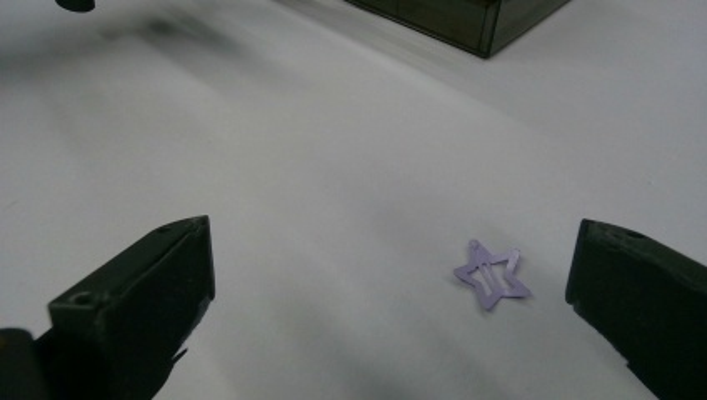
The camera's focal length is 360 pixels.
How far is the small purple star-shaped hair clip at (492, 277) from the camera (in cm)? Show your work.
Physical span ≈ 2.5 cm
Opposite edges: (479, 241), (500, 298)
Apparent span = √((500 - 479)² + (298 - 241)²) = 61 px
Depth = focal length × physical span / apparent span = 360 × 2.5 / 61 = 14.8 cm
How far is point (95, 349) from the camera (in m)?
0.05
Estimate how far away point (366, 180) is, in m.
0.18
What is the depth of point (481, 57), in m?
0.24
